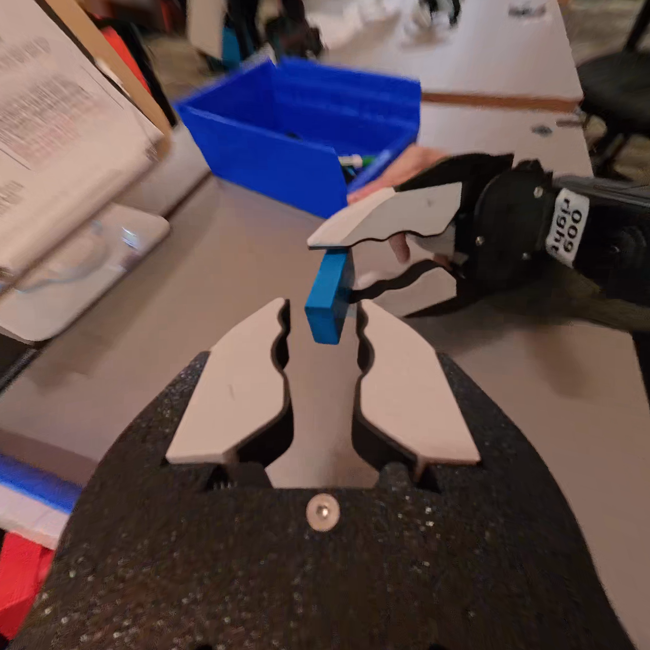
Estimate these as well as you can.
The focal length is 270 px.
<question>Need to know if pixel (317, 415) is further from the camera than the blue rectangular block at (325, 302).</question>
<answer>Yes</answer>
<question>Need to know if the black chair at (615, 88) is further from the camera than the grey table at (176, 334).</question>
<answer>Yes</answer>
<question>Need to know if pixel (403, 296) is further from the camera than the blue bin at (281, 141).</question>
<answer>No</answer>
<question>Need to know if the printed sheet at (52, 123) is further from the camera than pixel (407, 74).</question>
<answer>No</answer>
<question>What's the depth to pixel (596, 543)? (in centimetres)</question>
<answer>Approx. 18.8 centimetres</answer>
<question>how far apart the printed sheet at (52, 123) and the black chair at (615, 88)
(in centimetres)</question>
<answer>Approx. 162.7 centimetres</answer>
